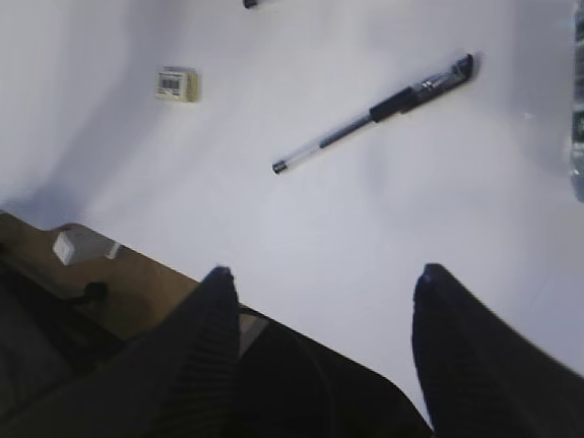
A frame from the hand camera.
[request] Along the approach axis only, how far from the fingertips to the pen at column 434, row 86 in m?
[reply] roughly 0.186 metres
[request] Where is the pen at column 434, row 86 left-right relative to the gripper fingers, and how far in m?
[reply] 0.069 metres to the right
